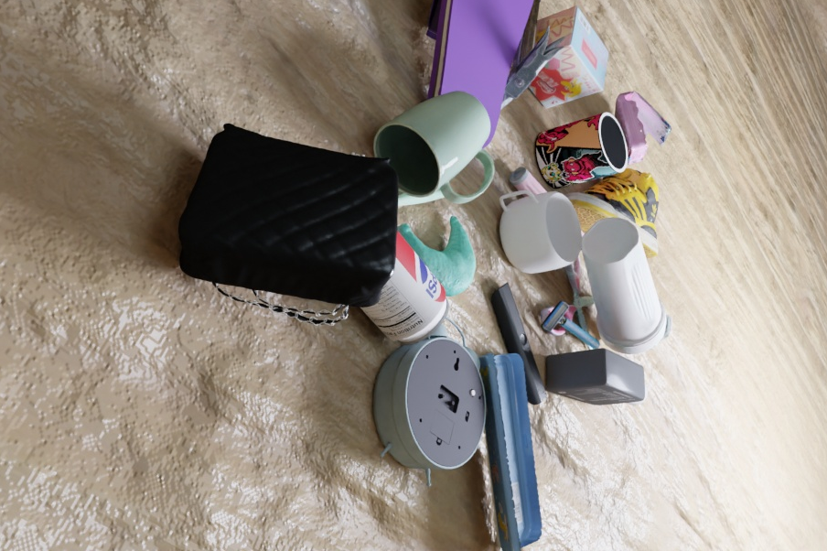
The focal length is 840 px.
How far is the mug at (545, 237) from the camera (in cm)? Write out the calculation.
Opposite edges: (498, 232), (582, 232)
Physical size parallel to the image plane ~ 10.1 cm
Apparent size = 582 - 498 = 84 px
Distance = focal length * physical size / apparent size = 840 * 10.1 / 84 = 101.0 cm
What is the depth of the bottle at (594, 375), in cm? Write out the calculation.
Opposite edges: (544, 375), (644, 375)
Physical size parallel to the image plane ~ 12.8 cm
Apparent size = 644 - 544 = 100 px
Distance = focal length * physical size / apparent size = 840 * 12.8 / 100 = 107.5 cm
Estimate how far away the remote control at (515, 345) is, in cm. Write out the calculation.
Opposite edges: (498, 287), (538, 404)
Physical size parallel to the image plane ~ 14.5 cm
Apparent size = sqrt((538 - 498)**2 + (404 - 287)**2) = 124 px
Distance = focal length * physical size / apparent size = 840 * 14.5 / 124 = 98.2 cm
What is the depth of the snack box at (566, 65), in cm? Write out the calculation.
Opposite edges: (569, 7), (568, 102)
Physical size parallel to the image plane ~ 12.7 cm
Apparent size = sqrt((569 - 568)**2 + (102 - 7)**2) = 95 px
Distance = focal length * physical size / apparent size = 840 * 12.7 / 95 = 112.3 cm
